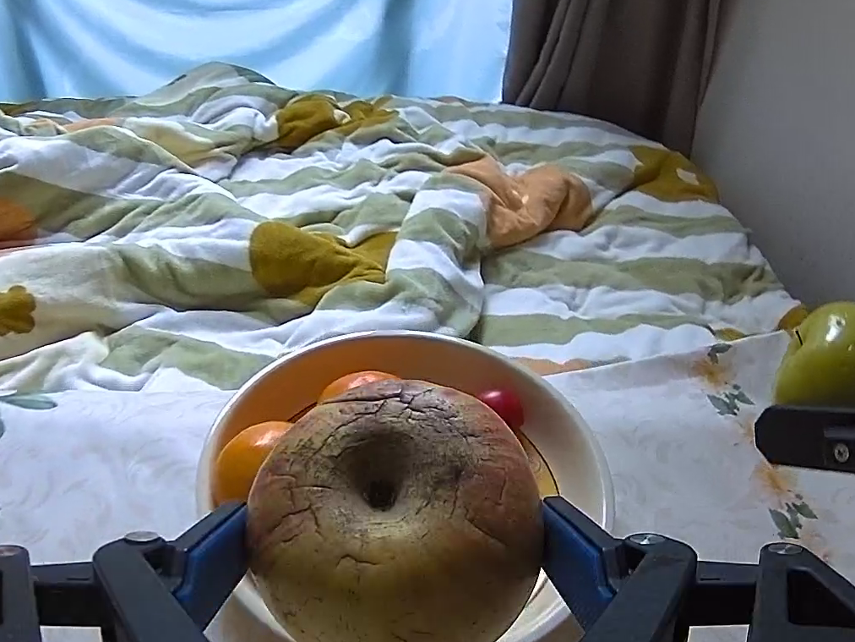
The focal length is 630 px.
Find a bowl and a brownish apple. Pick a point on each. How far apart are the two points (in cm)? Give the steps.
Bowl: at (566, 457), depth ≈ 31.7 cm
Brownish apple: at (393, 534), depth ≈ 11.3 cm
Difference in the image plane ≈ 9.0 cm
Depth difference = 31.7 − 11.3 = 20.4 cm
Distance = √(difference in the image plane² + depth difference²) = √(9.0² + 20.4²) = 22.3 cm
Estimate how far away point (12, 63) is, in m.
1.194
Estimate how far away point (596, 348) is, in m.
0.636
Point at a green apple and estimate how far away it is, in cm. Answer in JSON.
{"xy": [848, 358], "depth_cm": 15.0}
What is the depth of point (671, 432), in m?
0.360
